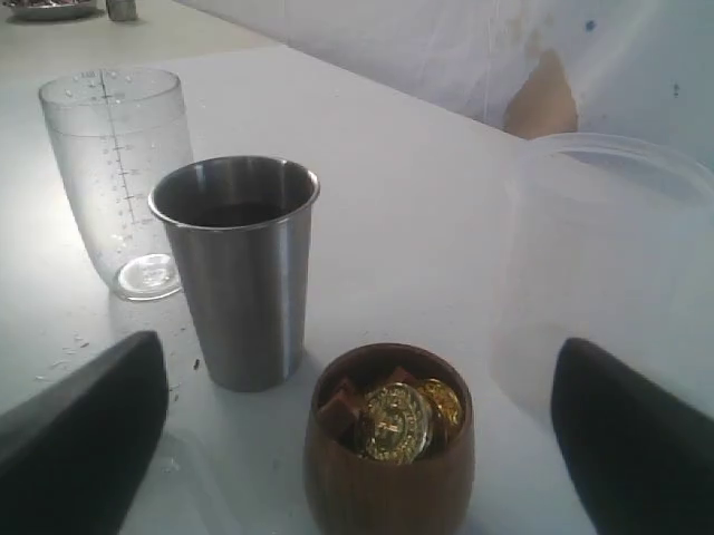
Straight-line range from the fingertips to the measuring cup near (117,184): 29.6cm.
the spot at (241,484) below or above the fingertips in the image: Below.
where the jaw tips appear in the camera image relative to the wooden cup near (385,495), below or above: Above.
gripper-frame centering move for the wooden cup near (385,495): 1.0cm to the right; 8.3cm down.
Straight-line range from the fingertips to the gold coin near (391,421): 10.1cm.
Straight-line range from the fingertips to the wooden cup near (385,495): 10.0cm.
